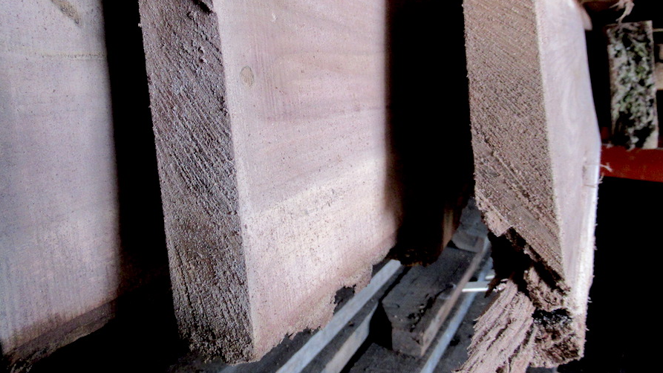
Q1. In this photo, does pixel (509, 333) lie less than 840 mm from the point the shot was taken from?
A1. yep

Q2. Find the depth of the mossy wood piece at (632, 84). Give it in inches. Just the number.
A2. 31.5

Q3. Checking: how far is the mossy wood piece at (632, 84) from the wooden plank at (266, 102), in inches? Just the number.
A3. 26.5

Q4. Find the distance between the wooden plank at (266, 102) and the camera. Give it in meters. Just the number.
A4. 0.330

